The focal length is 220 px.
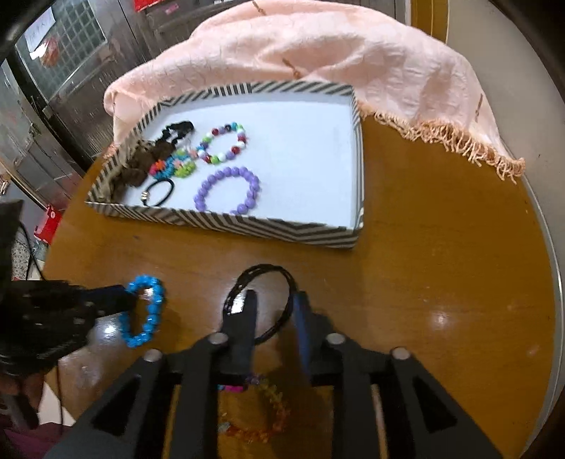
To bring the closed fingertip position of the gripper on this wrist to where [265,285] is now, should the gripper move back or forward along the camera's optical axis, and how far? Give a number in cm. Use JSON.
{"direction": "forward", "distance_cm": 3.4}

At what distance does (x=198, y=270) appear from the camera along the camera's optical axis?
17.7 cm

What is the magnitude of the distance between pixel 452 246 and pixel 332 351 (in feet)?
0.533

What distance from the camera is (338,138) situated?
0.220 metres

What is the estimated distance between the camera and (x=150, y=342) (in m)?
0.153

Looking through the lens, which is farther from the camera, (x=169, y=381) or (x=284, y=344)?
(x=284, y=344)

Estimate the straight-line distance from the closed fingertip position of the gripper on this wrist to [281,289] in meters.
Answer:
0.030

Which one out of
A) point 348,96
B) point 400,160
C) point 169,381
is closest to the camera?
point 169,381

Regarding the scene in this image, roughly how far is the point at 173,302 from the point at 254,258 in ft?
0.267

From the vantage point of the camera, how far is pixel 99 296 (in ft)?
0.429

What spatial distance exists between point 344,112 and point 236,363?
0.970ft

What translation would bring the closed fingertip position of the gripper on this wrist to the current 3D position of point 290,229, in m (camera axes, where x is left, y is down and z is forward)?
(-0.011, -0.045, 0.022)

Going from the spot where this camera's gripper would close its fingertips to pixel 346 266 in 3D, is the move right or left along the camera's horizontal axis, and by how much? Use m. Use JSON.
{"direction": "right", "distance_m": 0.055}

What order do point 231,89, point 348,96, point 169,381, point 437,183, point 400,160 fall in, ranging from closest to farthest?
point 169,381, point 437,183, point 400,160, point 348,96, point 231,89

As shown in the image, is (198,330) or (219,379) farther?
(198,330)

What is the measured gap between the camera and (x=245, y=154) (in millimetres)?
229

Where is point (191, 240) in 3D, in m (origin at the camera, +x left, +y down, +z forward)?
(0.077, -0.001, 0.193)

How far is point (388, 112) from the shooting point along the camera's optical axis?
0.758 feet

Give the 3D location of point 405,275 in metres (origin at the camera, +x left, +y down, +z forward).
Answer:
(-0.103, 0.027, 0.146)

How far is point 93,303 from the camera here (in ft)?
0.394

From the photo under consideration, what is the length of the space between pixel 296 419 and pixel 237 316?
0.097 m

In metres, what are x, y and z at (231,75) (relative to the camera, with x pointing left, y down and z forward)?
(0.070, -0.277, 0.278)

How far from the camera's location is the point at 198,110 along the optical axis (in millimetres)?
303

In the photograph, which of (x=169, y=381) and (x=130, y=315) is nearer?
(x=169, y=381)

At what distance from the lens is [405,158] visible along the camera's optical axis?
200 millimetres

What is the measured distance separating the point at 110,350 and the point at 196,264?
13.8cm

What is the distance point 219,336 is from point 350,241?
0.110 metres
